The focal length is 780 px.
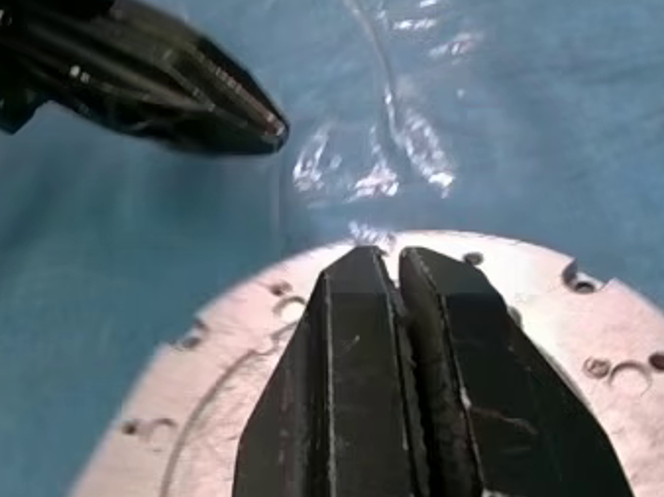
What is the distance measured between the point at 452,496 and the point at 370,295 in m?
0.025

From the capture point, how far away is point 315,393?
0.229ft

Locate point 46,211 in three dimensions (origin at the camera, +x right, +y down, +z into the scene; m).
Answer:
(-0.088, -0.011, 0.234)

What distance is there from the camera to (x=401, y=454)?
63 mm

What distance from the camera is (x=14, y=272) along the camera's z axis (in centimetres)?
22.1

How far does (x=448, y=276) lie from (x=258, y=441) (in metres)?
0.031

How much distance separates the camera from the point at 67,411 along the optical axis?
0.185 meters

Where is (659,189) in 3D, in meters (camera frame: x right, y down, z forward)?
(0.074, -0.013, 0.178)

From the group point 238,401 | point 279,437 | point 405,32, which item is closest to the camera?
point 279,437

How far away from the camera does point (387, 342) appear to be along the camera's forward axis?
0.074 metres

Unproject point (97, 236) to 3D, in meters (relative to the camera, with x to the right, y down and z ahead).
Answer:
(-0.068, -0.003, 0.221)

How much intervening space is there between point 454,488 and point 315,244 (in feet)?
0.448

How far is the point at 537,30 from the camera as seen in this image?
226 millimetres

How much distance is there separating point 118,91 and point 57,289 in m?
0.066

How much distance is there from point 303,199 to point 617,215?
0.259 ft

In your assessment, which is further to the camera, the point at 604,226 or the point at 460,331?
the point at 604,226

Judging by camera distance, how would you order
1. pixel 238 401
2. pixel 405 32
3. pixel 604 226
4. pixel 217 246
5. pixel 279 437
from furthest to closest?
pixel 405 32 → pixel 217 246 → pixel 604 226 → pixel 238 401 → pixel 279 437

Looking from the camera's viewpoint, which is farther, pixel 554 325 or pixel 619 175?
pixel 619 175

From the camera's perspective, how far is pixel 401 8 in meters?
0.254

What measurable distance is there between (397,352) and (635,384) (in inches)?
2.35

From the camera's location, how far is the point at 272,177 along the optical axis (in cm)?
21.8

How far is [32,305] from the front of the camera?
21.1cm

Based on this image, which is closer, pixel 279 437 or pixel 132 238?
pixel 279 437
